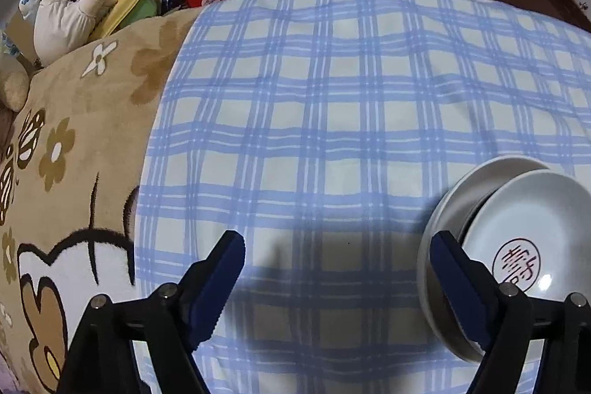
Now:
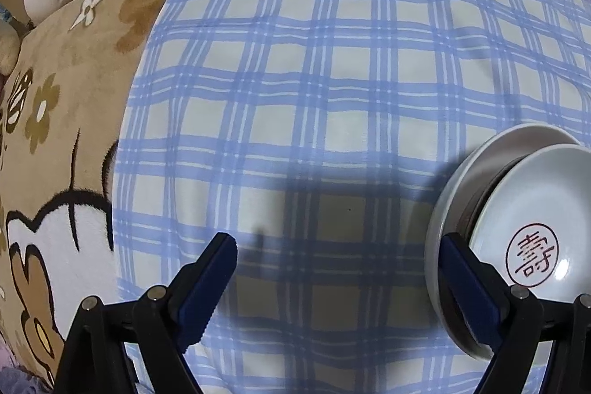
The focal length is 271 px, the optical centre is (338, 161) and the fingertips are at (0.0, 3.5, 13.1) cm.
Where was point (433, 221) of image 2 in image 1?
[422, 249]
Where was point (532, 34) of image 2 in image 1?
[506, 71]
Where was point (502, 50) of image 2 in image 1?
[477, 92]
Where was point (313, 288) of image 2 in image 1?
[321, 312]
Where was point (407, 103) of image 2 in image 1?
[394, 149]
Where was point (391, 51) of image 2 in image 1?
[378, 104]
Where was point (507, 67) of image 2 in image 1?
[482, 107]
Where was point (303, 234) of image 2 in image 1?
[310, 266]
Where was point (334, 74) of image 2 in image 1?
[329, 128]
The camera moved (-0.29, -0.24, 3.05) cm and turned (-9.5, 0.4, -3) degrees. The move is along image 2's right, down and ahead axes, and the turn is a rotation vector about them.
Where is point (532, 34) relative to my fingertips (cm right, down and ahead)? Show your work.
In image 1: (506, 71)
Lens distortion: too large to triangulate
Depth ≈ 19.0 cm
Right of the camera ≈ 18.8 cm
Down from the camera ≈ -12.2 cm
From the fingertips = (right, down, depth) - fingertips = (18.8, -12.2, 19.0) - (0.0, 3.5, 13.1) = (18.8, -15.7, 5.9) cm
Between the fingers? no
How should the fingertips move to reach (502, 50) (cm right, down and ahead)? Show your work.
In image 1: (477, 92)
Lens distortion: too large to triangulate
Depth ≈ 18.2 cm
Right of the camera ≈ 13.7 cm
Down from the camera ≈ -9.2 cm
From the fingertips = (right, down, depth) - fingertips = (13.7, -9.2, 18.2) - (0.0, 3.5, 13.1) = (13.7, -12.7, 5.1) cm
Between the fingers? no
